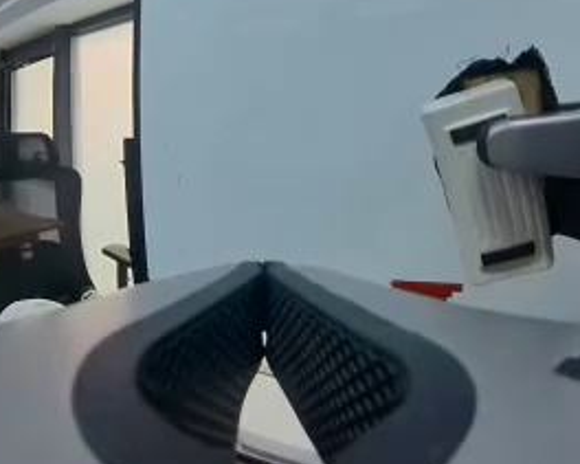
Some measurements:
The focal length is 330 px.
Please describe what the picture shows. The picture shows a dark gripper with textured inner pads in front of a large pale board, with a white object held by or resting against a grey arm at the right and a dark office chair near glass panels at the left.
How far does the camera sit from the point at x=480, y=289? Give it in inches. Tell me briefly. Roughly 19.8 inches from the viewpoint.
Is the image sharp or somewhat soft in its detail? The image is somewhat soft, with fine details appearing slightly blurred.
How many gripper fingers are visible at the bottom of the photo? Two gripper fingers are visible.
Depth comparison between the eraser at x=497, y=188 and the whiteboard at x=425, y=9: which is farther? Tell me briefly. the whiteboard
